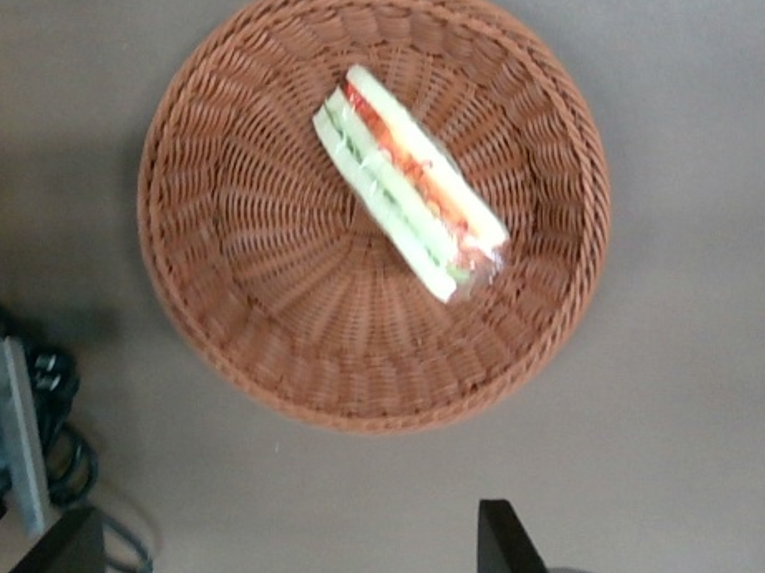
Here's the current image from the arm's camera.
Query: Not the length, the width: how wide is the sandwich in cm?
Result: Approximately 5.2 centimetres
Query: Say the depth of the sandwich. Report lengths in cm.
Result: Approximately 34.9 centimetres
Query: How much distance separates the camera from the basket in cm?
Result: Approximately 45.8 centimetres
